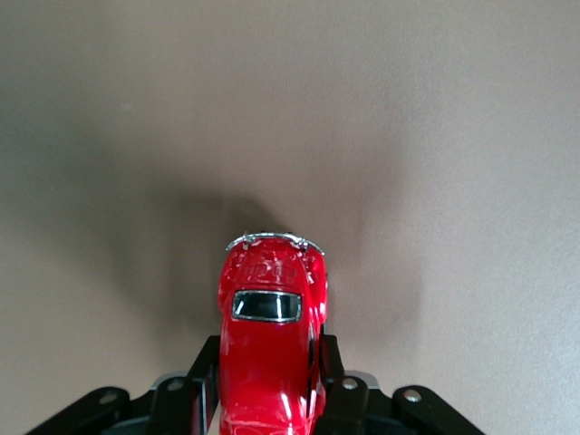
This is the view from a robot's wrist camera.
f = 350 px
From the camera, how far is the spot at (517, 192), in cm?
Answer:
13.7 cm
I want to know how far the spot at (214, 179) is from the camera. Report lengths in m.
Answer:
0.153 m
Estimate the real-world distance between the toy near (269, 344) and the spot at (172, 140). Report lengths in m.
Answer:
0.094 m
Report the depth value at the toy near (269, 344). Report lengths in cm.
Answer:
12.7 cm
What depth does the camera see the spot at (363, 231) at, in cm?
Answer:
14.9 cm
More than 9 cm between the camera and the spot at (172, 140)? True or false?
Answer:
True
